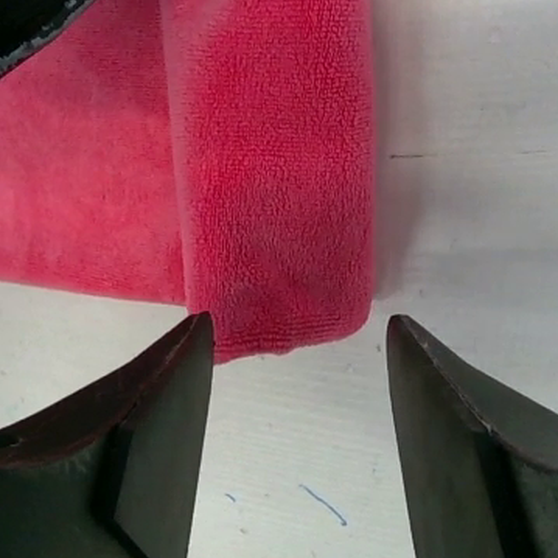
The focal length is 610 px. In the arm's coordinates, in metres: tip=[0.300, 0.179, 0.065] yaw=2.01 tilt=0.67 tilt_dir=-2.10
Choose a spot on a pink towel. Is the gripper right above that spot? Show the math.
Pink towel: pixel (176, 156)
Going straight down, the gripper lands at: (339, 290)
Error right in the image ≈ -0.045 m
Error up in the image ≈ 0.036 m
Image right, in the arm's axes = (cos(yaw), sin(yaw)) = (cos(2.01), sin(2.01)) = (-0.425, 0.905)
Image up, in the arm's axes = (-sin(yaw), cos(yaw)) = (-0.905, -0.425)
Move = error right × image right + error up × image up = -0.045 × (-0.425, 0.905) + 0.036 × (-0.905, -0.425) = (-0.013, -0.056) m
Goal = tip + move = (0.300, 0.179) + (-0.013, -0.056) = (0.287, 0.123) m
Length of the move = √((-0.013)² + (-0.056)²) = 0.057 m
Lined up (within 0.02 m)? 0.057 ≥ 0.02, so no
